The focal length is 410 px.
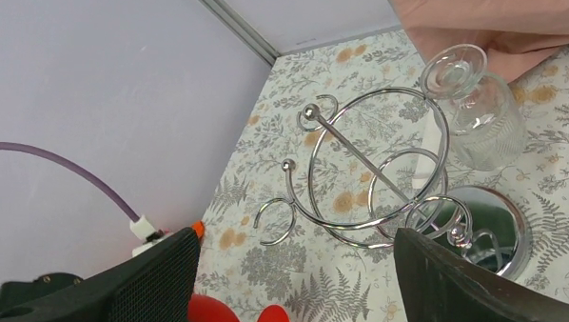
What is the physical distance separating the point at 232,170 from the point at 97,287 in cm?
85.5

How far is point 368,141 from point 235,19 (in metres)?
0.503

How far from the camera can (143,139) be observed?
34.73 inches

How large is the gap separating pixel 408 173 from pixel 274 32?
55.9cm

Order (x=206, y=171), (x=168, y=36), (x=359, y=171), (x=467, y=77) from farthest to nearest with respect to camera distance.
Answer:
(x=206, y=171) > (x=168, y=36) > (x=359, y=171) > (x=467, y=77)

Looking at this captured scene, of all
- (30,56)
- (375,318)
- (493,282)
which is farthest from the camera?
(30,56)

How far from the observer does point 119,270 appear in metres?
0.100

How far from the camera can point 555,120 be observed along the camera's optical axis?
1.661ft

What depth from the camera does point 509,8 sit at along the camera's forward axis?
17.58 inches

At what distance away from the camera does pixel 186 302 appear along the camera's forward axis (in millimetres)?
133

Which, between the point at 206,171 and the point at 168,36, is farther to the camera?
the point at 206,171

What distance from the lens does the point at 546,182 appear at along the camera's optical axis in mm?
476

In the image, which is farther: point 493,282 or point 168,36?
point 168,36

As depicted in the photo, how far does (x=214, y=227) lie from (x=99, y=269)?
9.50 inches

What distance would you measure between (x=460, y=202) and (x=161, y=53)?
0.690 m

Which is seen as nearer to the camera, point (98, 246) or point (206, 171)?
point (98, 246)

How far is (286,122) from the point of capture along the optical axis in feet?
2.929

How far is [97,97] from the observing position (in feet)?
2.700

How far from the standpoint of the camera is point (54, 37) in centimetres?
77.4

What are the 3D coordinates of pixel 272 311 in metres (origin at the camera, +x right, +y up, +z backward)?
(-0.017, -0.213, -0.570)

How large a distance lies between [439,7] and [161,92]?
0.629m

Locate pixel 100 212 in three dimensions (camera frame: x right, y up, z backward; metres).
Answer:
(-0.367, -0.104, -0.826)

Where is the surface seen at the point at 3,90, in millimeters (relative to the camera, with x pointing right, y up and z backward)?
(-480, 120, -721)
